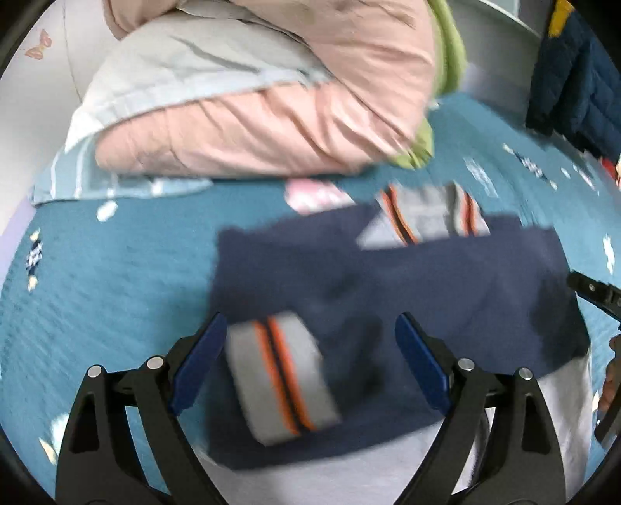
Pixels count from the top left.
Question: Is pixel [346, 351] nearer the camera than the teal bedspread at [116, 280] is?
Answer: yep

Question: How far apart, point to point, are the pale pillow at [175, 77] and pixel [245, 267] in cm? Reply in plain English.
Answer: Somewhere around 21.6 centimetres.

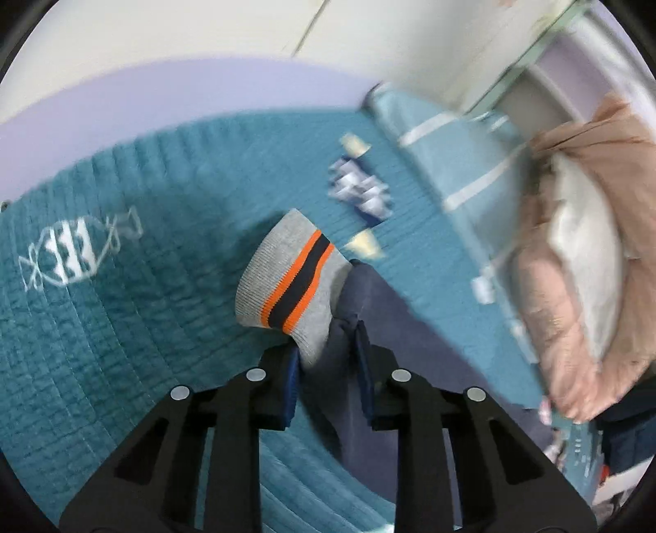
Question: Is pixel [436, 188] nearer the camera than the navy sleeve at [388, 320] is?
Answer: nope

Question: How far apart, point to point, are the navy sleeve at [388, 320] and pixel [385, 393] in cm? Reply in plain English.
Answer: Somewhere around 10.7 centimetres.

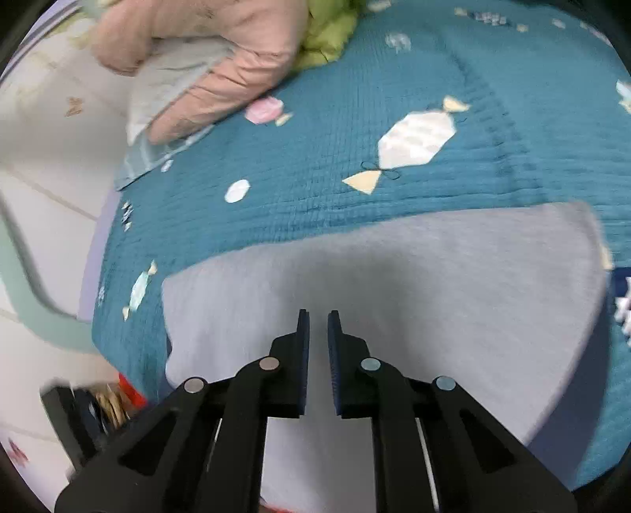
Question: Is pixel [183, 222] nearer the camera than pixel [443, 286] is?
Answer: nope

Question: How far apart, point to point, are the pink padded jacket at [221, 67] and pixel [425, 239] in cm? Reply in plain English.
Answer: Somewhere around 42.9 centimetres.

